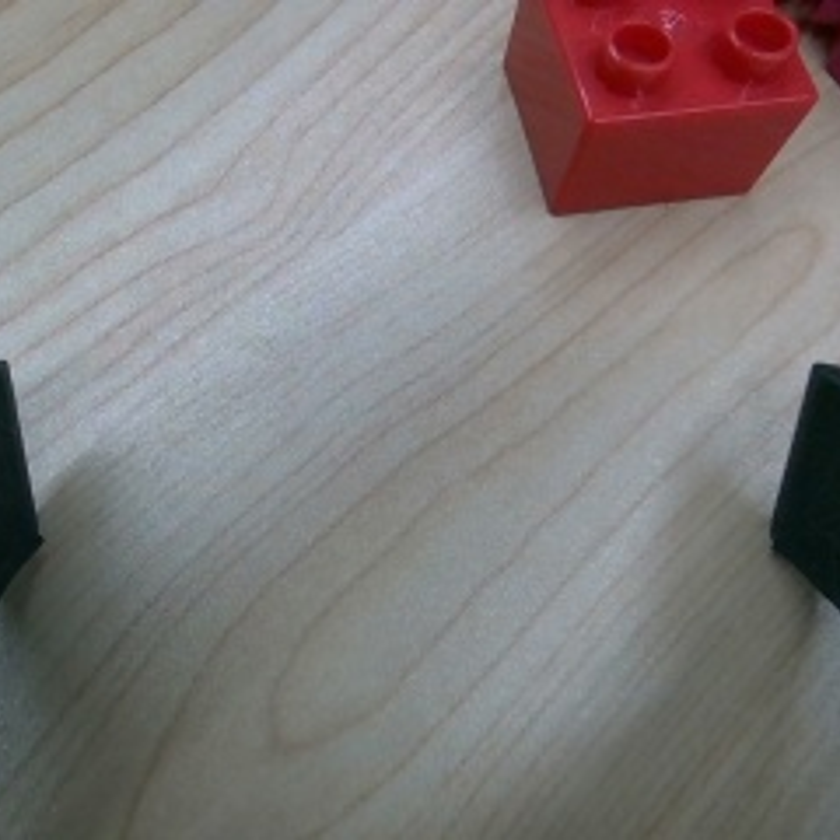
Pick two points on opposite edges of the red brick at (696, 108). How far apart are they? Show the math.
Actual size ≈ 4.1 cm
Opposite edges: (516, 108), (813, 108)
Size in pixels = 813 - 516 = 297 px
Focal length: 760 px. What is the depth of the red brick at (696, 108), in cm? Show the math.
Depth = focal length * actual size / size in pixels = 760 * 4.1 / 297 = 10.5 cm
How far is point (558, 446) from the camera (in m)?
0.101
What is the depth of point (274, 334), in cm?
10.7
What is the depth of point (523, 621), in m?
0.093
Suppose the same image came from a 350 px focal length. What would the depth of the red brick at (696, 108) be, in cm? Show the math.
Depth = focal length * actual size / size in pixels = 350 * 4.1 / 297 = 4.8 cm
